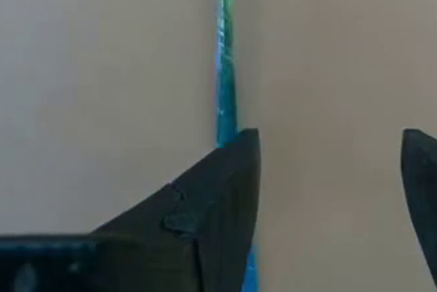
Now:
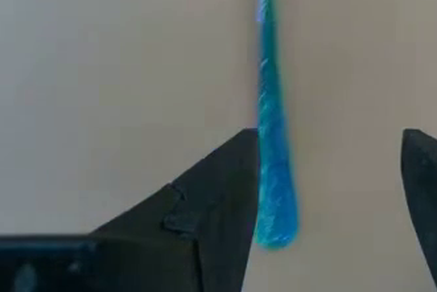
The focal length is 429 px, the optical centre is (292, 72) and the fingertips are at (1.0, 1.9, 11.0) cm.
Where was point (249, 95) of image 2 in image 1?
[208, 119]
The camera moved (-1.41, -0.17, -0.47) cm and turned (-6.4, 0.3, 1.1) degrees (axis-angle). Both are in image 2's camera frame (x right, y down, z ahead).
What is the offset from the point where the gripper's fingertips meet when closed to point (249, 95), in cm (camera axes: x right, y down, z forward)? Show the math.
Match in image 1: (208, 119)
Lens distortion: small
Without the rotation = (208, 119) rotated by (6.4, -0.3, -1.1) degrees = (207, 73)
Disparity in x = 207 − 249 = -42 px
Pixels from centre = 207 − 292 = -85 px
Depth = (focal length × move right − pixels from centre × move ahead) / disparity = (429 × (-1.41) − (-85) × (-0.47)) / (-42) = (-604.89 − 39.95) / (-42) = -644.84 / (-42) = 15.4 cm
Right of the camera = (x − centre x) × depth / focal length = (249 − 292) × 15.4 / 429 = -1.5 cm
Down from the camera = (y − centre y) × depth / focal length = (95 − 72) × 15.4 / 429 = 0.8 cm
From the fingertips = (right, down, depth) − fingertips = (-1.5, 0.8, 15.4) − (1.0, 1.9, 11.0) = (-2.5, -1.1, 4.4) cm
Between the fingers? no
